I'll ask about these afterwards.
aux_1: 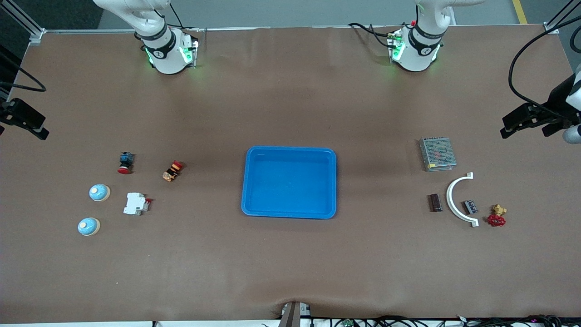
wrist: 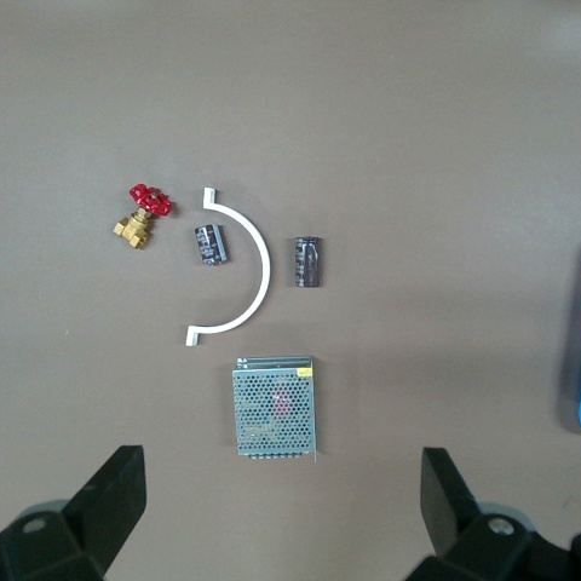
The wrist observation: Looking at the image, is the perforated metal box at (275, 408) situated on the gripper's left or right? left
